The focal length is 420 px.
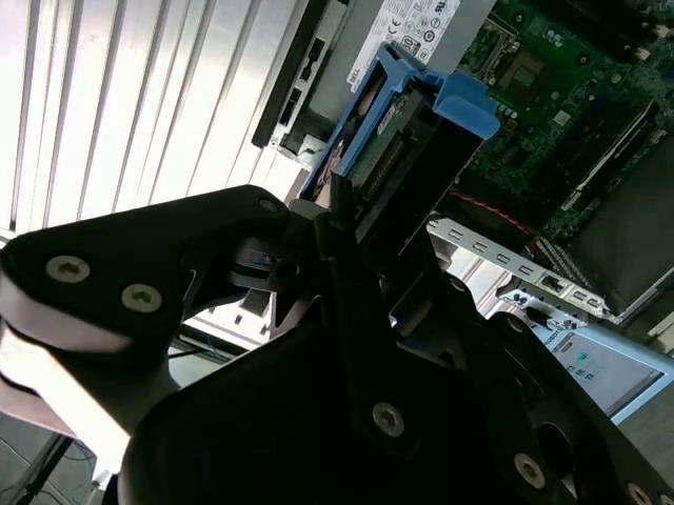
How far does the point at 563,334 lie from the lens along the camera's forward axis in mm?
530

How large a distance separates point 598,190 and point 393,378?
470mm

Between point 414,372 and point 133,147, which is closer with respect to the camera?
point 414,372

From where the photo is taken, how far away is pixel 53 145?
478 mm

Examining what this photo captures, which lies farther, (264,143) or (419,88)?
(264,143)

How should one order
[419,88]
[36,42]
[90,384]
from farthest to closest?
[36,42] > [419,88] > [90,384]

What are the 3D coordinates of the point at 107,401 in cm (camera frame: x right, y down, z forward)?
(-3.5, 2.4, 6.4)

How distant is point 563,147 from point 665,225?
0.375 feet

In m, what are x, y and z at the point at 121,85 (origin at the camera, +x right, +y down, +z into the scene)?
(-0.228, -0.175, 0.439)

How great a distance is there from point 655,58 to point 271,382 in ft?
1.58

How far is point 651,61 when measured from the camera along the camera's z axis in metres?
0.38

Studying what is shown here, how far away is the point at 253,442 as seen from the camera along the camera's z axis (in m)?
0.06

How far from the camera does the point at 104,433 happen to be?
6.5 cm

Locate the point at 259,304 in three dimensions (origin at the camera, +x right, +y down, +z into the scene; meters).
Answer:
(-0.097, 0.069, 0.531)

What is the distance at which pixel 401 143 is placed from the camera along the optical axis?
0.13 metres

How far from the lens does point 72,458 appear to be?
81.57 inches

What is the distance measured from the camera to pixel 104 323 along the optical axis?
6.4cm

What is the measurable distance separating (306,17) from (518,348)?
0.23m

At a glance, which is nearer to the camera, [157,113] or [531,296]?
[531,296]

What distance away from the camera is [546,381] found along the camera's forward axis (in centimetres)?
10.2

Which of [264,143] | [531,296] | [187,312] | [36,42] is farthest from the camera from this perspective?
[36,42]

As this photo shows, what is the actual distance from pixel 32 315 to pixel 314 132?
0.24 meters

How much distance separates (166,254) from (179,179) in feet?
1.46
